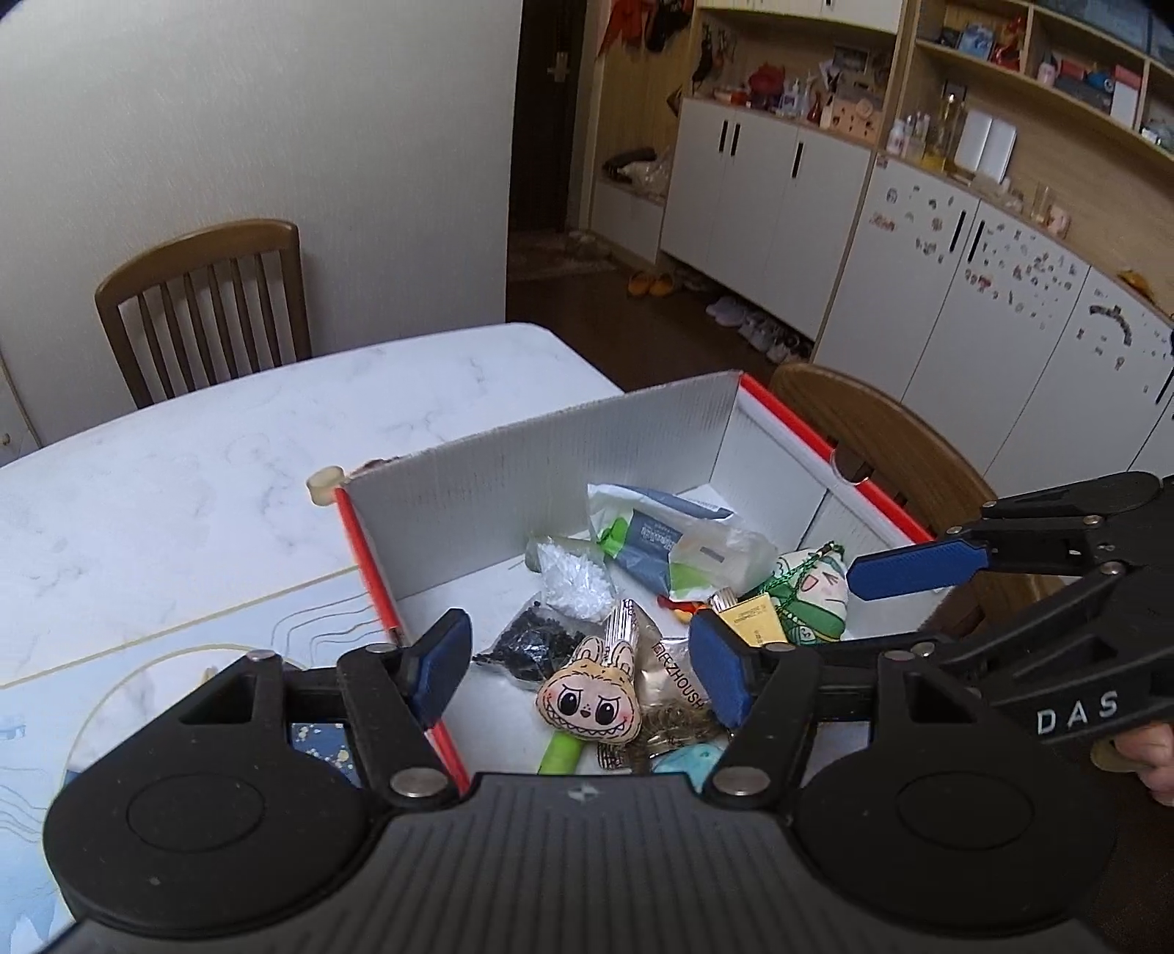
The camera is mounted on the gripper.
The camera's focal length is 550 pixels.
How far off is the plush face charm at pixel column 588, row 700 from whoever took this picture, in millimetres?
Approx. 258 millimetres
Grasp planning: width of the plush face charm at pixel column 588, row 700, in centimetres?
Approx. 4.7 centimetres
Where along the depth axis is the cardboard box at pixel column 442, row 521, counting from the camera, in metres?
Approx. 0.316 metres
